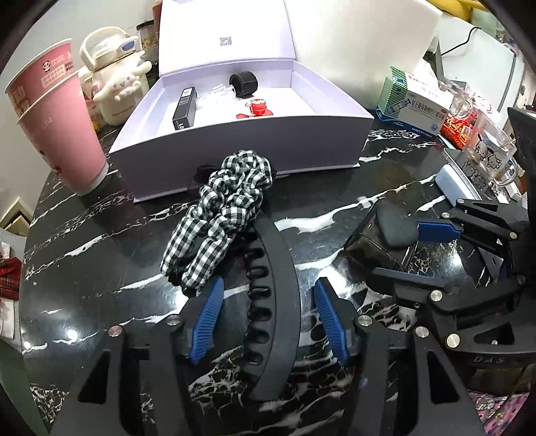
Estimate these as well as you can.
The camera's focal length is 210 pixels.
1. Any idea how wide the black-and-white gingham scrunchie is?
(a) 2cm
(b) 3cm
b
2. I want the one farther from the camera, the open white gift box or the slim black carton.
(a) the slim black carton
(b) the open white gift box
a
3. What is the depth value of the black marble tabletop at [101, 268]?
(a) 56cm
(b) 116cm
(c) 27cm
(d) 13cm
d
